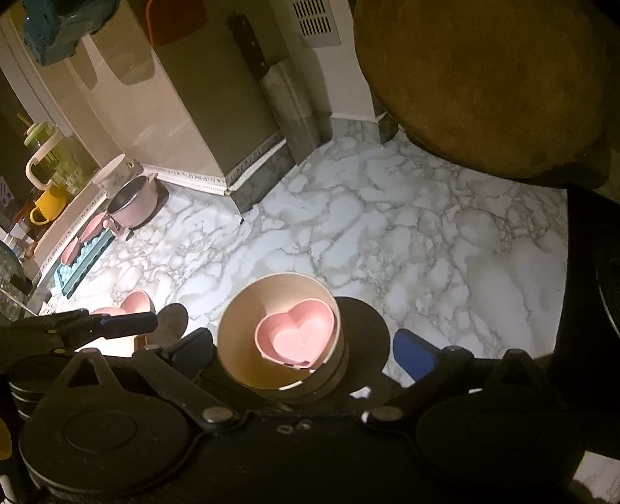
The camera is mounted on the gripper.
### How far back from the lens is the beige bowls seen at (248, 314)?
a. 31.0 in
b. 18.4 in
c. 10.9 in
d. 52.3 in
c

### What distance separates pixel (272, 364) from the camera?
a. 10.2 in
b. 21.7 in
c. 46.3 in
a

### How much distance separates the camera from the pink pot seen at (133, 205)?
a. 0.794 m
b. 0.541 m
b

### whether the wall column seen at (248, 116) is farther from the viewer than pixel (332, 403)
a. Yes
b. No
a

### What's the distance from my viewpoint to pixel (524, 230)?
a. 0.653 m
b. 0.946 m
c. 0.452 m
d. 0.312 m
d

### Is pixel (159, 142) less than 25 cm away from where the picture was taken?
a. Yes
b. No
b

